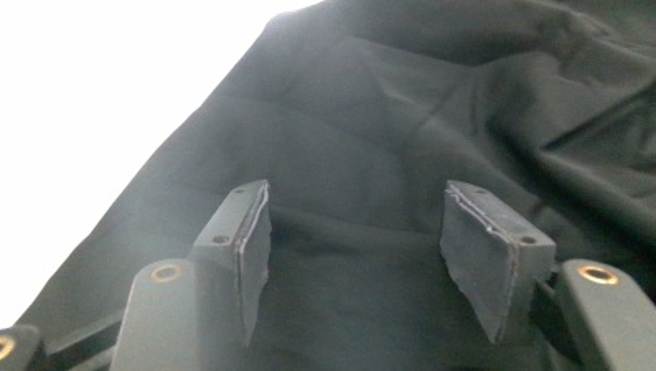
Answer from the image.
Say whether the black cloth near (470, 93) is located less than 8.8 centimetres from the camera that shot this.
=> No.
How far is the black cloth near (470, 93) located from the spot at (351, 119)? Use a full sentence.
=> The real-world distance between the black cloth near (470, 93) and the spot at (351, 119) is approximately 60 millimetres.
